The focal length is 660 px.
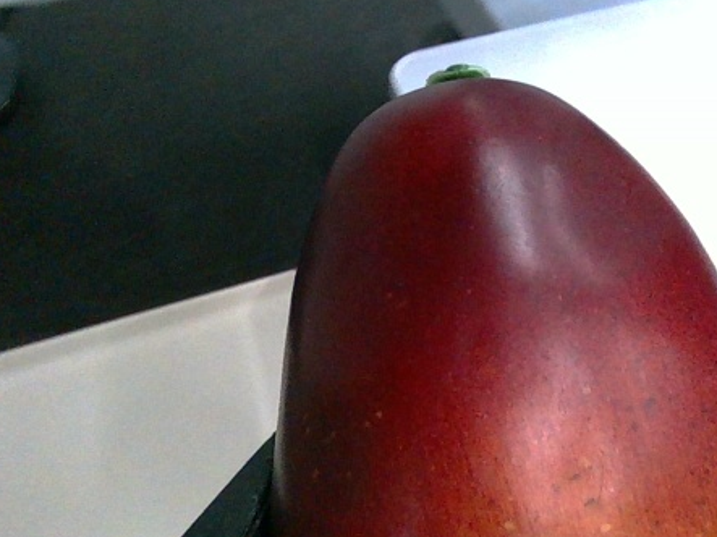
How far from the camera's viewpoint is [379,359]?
0.227ft

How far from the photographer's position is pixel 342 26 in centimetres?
51.1

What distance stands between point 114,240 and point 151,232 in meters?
0.022

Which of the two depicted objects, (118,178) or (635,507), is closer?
(635,507)

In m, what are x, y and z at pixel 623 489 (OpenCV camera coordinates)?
(0.026, 0.022, 0.061)

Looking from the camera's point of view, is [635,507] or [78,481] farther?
[78,481]

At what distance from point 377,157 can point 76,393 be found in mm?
303

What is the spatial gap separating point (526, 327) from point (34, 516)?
1.011 feet

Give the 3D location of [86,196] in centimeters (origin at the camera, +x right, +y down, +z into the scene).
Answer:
(-17.0, -4.5, 43.2)

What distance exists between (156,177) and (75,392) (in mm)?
153

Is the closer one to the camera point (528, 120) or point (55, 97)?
point (528, 120)

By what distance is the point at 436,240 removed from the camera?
0.073 metres

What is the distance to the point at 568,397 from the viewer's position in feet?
0.208

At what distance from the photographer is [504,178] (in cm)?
7.5

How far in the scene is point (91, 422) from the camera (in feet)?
1.082

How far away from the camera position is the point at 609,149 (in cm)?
8.3

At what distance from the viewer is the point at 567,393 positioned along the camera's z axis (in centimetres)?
6.3
